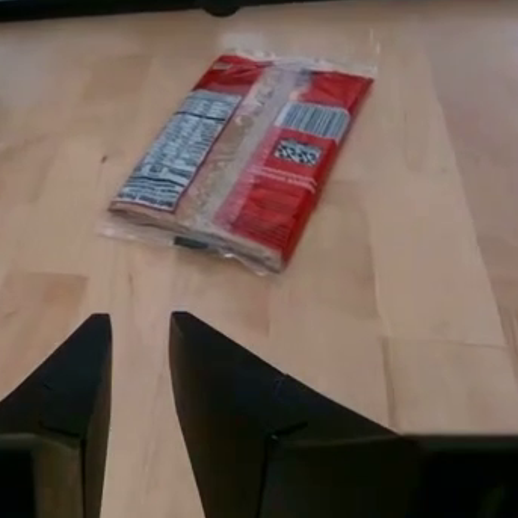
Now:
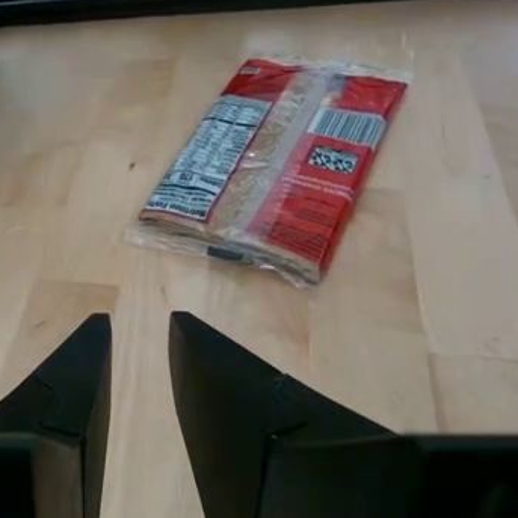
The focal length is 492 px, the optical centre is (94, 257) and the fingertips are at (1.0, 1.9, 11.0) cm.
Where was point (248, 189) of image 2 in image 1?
[215, 181]
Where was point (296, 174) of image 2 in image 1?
[262, 166]
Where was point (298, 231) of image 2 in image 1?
[262, 221]
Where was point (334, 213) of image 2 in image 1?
[297, 204]
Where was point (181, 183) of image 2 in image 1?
[151, 175]
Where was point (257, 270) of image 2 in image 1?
[221, 259]
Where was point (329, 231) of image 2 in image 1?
[292, 221]
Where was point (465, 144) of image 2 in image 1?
[426, 137]
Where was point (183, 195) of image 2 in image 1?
[152, 187]
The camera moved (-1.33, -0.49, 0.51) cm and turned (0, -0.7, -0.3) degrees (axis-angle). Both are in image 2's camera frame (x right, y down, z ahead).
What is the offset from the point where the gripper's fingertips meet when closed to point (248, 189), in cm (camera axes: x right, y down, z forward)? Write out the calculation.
In image 1: (215, 181)
Lens distortion: small
With the camera's turn undone = (215, 181) rotated by (0, 0.7, 0.3) degrees = (222, 181)
Parallax in x = 222 - 248 = -26 px
Pixels from centre = 222 - 94 = 128 px
Depth = (focal length × move right - pixels from centre × move ahead) / parallax = (492 × (-1.33) - 128 × 0.51) / (-26) = (-654.36 - 65.28) / (-26) = -719.64 / (-26) = 27.7 cm
Right of the camera = (x - centre x) × depth / focal length = (248 - 94) × 27.7 / 492 = 8.7 cm
Down from the camera = (y - centre y) × depth / focal length = (189 - 257) × 27.7 / 492 = -3.8 cm
From the fingertips = (right, down, depth) - fingertips = (8.7, -3.8, 27.7) - (1.0, 1.9, 11.0) = (7.7, -5.7, 16.7) cm
Between the fingers? no
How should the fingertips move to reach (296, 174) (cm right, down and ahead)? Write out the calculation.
In image 1: (262, 166)
Lens distortion: small
With the camera's turn undone = (262, 166) rotated by (0, 0.7, 0.3) degrees = (269, 167)
Parallax in x = 269 - 296 = -27 px
Pixels from centre = 269 - 94 = 175 px
Depth = (focal length × move right - pixels from centre × move ahead) / parallax = (492 × (-1.33) - 175 × 0.51) / (-27) = (-654.36 - 89.25) / (-27) = -743.61 / (-27) = 27.5 cm
Right of the camera = (x - centre x) × depth / focal length = (296 - 94) × 27.5 / 492 = 11.3 cm
Down from the camera = (y - centre y) × depth / focal length = (174 - 257) × 27.5 / 492 = -4.6 cm
From the fingertips = (right, down, depth) - fingertips = (11.3, -4.6, 27.5) - (1.0, 1.9, 11.0) = (10.3, -6.5, 16.5) cm
Between the fingers? no
